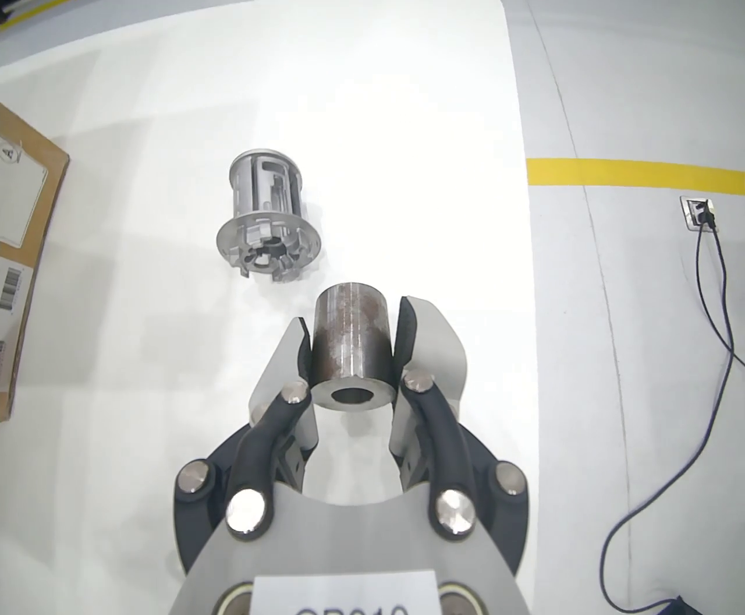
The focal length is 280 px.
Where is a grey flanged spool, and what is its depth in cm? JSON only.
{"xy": [268, 236], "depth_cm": 14.2}
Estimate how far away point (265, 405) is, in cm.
8.4
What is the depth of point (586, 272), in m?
0.78
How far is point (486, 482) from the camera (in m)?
0.07
